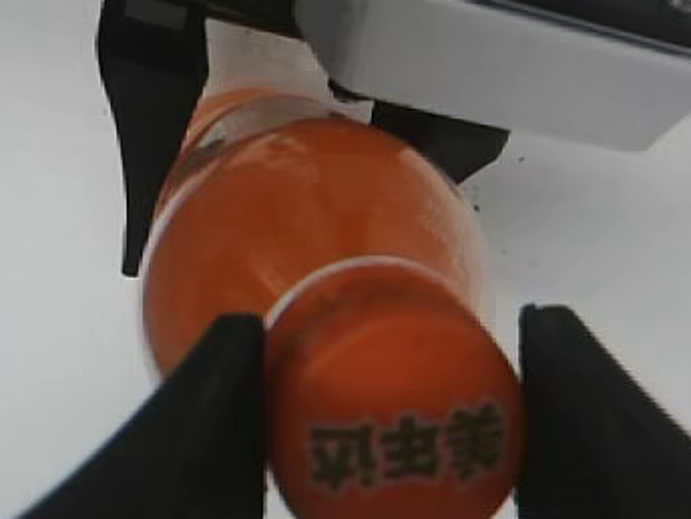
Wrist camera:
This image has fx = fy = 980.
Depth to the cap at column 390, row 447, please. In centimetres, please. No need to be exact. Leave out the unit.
12
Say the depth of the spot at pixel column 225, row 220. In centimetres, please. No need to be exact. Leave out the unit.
19
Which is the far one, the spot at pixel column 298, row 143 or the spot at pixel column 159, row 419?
spot at pixel column 298, row 143
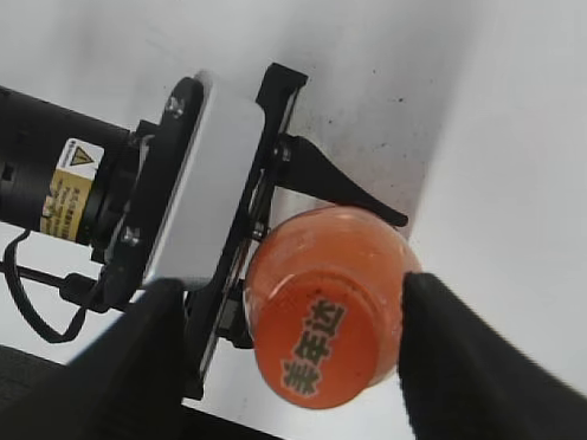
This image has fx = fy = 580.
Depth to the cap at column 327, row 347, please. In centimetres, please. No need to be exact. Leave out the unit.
16
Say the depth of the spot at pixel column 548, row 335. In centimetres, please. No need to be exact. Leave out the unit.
39
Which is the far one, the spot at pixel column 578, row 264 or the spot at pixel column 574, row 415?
spot at pixel column 578, row 264
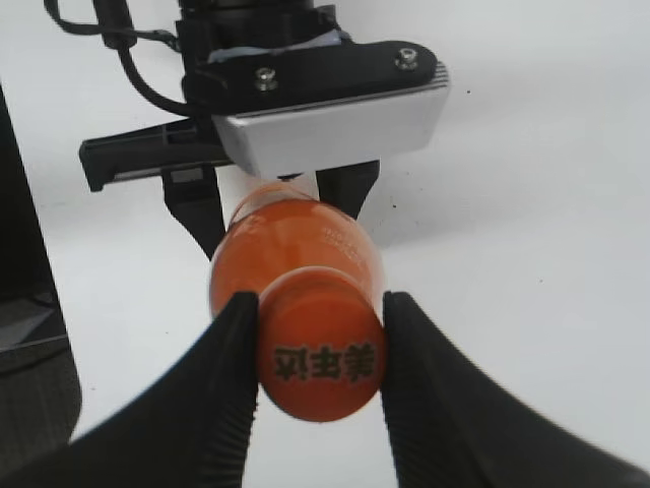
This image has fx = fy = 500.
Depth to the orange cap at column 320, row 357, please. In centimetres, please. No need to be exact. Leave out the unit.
11
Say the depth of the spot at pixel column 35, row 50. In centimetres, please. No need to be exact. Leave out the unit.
34
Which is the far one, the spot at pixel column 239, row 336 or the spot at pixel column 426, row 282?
spot at pixel column 426, row 282
